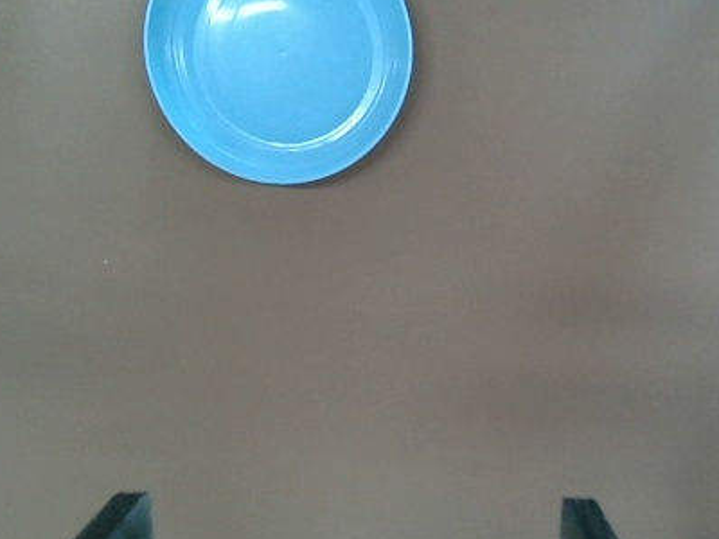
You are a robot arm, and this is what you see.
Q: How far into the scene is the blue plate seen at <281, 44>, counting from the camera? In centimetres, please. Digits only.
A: 53.6
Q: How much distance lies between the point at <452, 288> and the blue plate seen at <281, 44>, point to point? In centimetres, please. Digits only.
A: 23.6
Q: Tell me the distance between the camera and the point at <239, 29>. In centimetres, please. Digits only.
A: 53.5
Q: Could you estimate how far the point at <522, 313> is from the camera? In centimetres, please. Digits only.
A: 57.7
